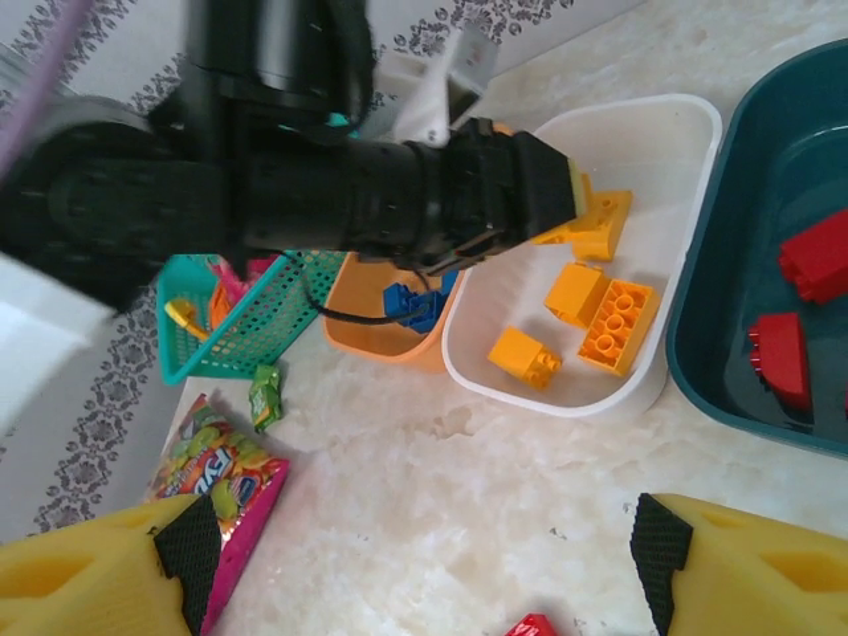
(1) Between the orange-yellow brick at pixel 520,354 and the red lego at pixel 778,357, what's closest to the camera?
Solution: the red lego
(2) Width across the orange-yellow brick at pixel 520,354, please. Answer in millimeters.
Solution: Probably around 31mm.
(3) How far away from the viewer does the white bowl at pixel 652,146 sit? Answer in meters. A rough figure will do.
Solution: Maybe 0.41m.
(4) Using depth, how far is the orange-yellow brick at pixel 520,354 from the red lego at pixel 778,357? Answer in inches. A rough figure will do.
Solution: They're about 6in apart.
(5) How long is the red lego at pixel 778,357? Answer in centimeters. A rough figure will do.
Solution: Maybe 5cm.
